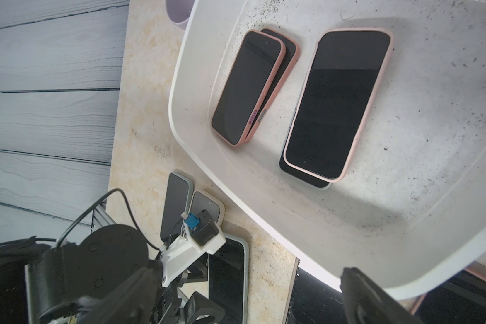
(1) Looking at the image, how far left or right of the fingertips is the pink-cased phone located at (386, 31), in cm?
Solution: Taken left-right from the claw, the pink-cased phone located at (386, 31) is located 13.6 cm right.
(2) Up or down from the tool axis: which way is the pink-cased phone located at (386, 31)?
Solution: To aim directly at the pink-cased phone located at (386, 31), the end effector must shift, in its own frame, up.
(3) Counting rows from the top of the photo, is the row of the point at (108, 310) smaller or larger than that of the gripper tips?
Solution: The row number is larger for the point at (108, 310).
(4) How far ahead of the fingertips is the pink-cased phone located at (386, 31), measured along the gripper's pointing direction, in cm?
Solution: In the gripper's forward direction, the gap from the tips to the pink-cased phone located at (386, 31) measures 16.8 cm.
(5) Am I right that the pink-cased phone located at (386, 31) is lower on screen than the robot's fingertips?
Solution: No.
